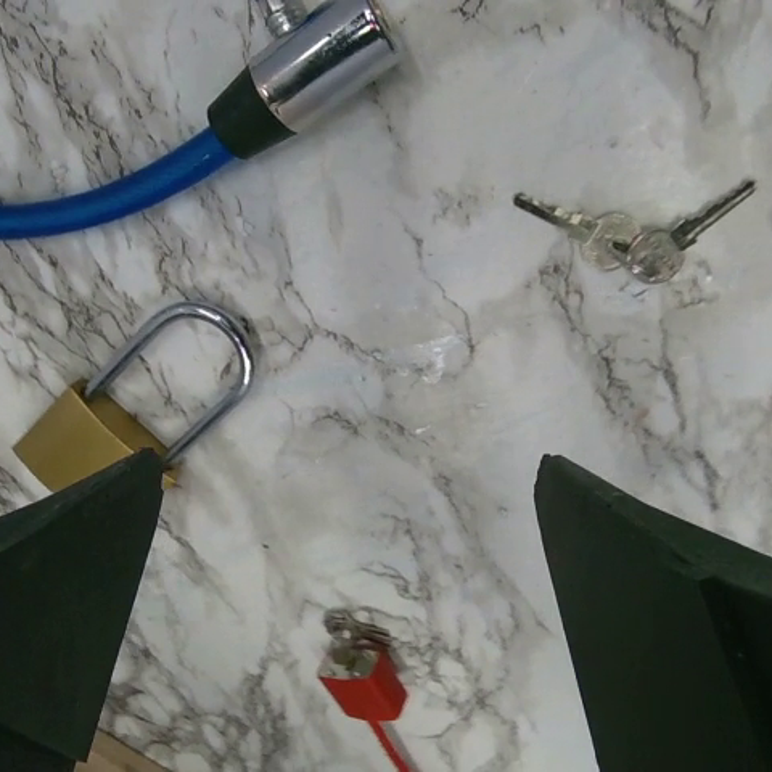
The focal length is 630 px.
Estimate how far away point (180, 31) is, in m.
0.200
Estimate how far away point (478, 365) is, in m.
0.239
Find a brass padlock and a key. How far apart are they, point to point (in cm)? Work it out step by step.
Brass padlock: at (86, 433), depth ≈ 25.2 cm
Key: at (603, 237), depth ≈ 21.2 cm
Difference in the image plane ≈ 20.5 cm
Depth difference = 25.2 - 21.2 = 4.0 cm
Straight-line distance = √(difference in the image plane² + depth difference²) = √(20.5² + 4.0²) = 20.9 cm
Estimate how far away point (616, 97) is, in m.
0.195
